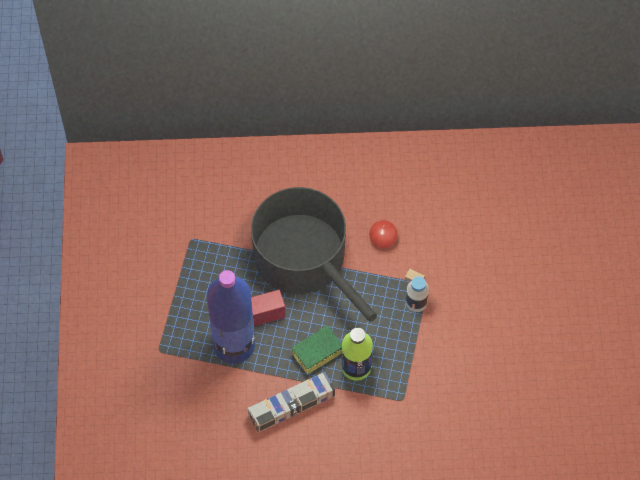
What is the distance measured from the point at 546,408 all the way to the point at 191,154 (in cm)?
96.6

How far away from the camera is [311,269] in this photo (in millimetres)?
3640

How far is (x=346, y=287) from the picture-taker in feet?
11.820

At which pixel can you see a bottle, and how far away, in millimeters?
(231, 318), 3473 millimeters

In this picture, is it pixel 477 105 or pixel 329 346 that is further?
pixel 477 105

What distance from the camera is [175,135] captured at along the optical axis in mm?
4033

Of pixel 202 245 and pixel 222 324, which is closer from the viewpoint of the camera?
pixel 222 324

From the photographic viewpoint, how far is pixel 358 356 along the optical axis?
3546mm

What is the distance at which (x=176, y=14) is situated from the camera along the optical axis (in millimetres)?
3617

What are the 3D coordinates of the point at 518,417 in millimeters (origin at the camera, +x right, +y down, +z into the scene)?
(407, 364, 3608)

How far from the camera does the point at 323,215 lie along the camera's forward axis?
149.50 inches

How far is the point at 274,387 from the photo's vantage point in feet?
11.944

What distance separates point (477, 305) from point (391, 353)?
0.708ft

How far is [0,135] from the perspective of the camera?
5.020 meters

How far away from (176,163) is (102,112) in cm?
20.9

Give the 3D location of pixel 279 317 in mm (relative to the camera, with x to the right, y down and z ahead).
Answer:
(-85, 163, 3704)

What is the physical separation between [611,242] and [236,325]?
0.864m

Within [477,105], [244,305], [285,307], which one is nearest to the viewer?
[244,305]
